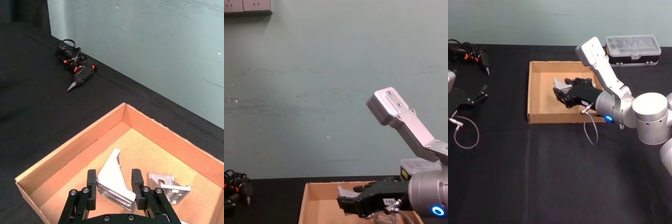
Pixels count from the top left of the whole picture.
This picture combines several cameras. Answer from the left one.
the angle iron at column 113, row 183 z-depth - 0.149 m
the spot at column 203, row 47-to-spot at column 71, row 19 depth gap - 0.323 m
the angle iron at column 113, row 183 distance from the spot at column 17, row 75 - 0.351 m
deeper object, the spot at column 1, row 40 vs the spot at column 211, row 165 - the spot at column 1, row 40
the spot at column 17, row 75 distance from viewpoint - 0.394 m
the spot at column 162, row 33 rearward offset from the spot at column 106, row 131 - 0.320 m
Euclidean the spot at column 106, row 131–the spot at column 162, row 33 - 0.473 m
